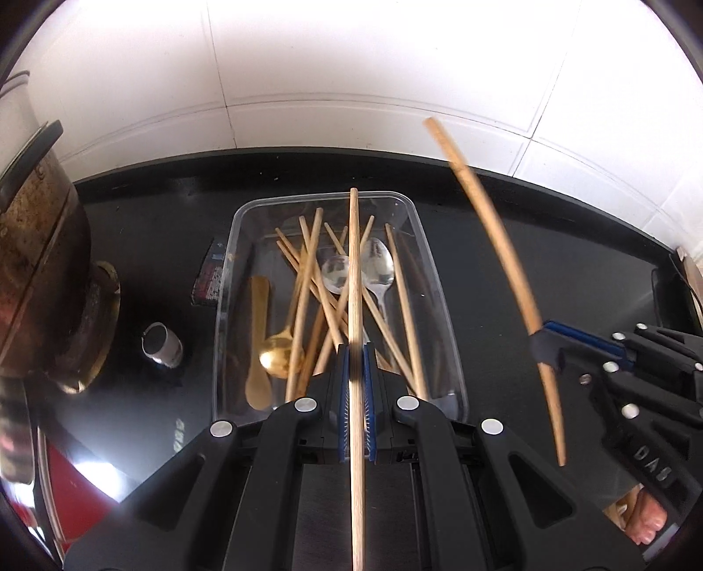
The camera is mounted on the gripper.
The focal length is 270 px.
<question>what is distance between point (299, 331) and point (227, 136)
Report lengths in centimetres. Reply in plain English.</question>
<answer>Straight line: 33.8 cm.</answer>
<question>From where this photo was taken, how far away is point (501, 307) (centimetres)? Reply in plain English.</question>
<answer>Around 32.3 cm.</answer>
<question>How far away does point (299, 331) sit from the point where this was shot (centimetres)? Reply in plain English.</question>
<answer>Depth: 26.7 cm.</answer>
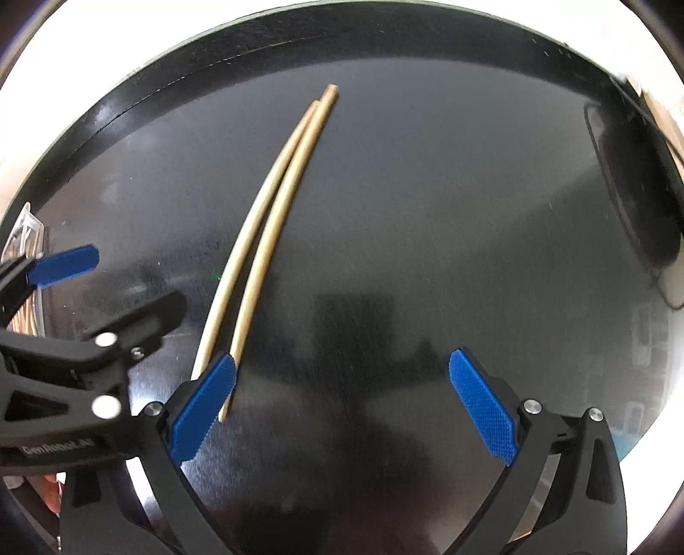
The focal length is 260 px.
<question>what is distance between point (199, 430) and point (360, 508)
Report lengths in centimetres. Reply in plain English.</question>
<answer>Straight line: 12.1 cm.</answer>
<question>From where this photo was taken, how far away is point (287, 381) (centimetres)? Reply in plain English.</question>
<answer>Around 13.5 cm.</answer>
<question>How far away does point (430, 399) sit from the point where this was shot (centimetres)? Reply in plain English.</question>
<answer>Depth: 12.9 cm.</answer>
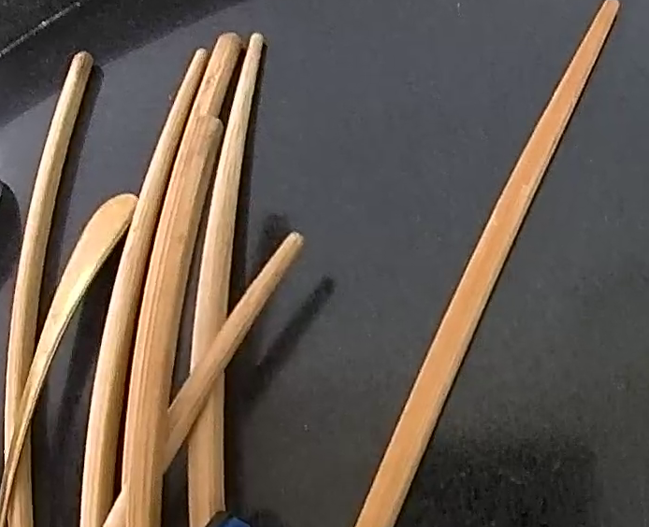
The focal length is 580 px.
<question>what is distance between point (18, 419) and point (315, 282)
Report lengths in centimetres. Reply in plain English.</question>
<answer>Straight line: 9.7 cm.</answer>
<question>From where this photo was taken, how far away is point (126, 78) (centimetres)? Reply in plain English.</question>
<answer>Around 20.1 cm.</answer>
<question>How far away does point (77, 478) sit from the point where this was shot (centimetres)? Reply in plain English.</question>
<answer>Depth: 14.4 cm.</answer>
